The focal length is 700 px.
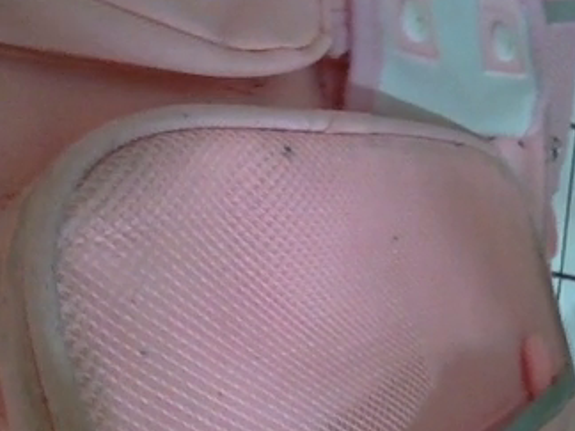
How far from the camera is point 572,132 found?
458 millimetres

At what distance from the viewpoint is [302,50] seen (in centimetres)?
19.8

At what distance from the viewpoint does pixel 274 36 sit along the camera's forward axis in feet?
0.628

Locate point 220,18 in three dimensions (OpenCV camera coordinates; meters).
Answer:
(-0.016, -0.050, 0.184)

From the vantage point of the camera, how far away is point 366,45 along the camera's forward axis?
0.210 m

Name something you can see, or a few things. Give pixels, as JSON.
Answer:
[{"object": "grey-trimmed mesh pocket", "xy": [275, 360]}]

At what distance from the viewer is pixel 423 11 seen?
0.229 m

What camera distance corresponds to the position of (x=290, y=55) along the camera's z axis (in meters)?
0.195

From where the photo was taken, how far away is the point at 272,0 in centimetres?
19.3

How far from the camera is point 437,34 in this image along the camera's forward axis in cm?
23.4
